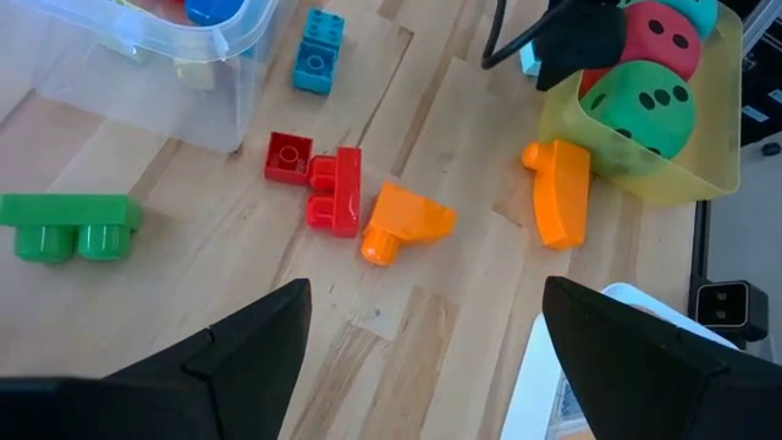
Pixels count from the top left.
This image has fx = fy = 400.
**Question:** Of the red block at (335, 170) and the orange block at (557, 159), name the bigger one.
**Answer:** the orange block

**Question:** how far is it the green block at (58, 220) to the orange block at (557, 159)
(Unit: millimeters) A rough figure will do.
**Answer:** around 377 mm

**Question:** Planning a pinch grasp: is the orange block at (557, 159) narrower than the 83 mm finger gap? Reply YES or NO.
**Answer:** YES

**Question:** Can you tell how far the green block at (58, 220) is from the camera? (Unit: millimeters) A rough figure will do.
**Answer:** around 237 mm

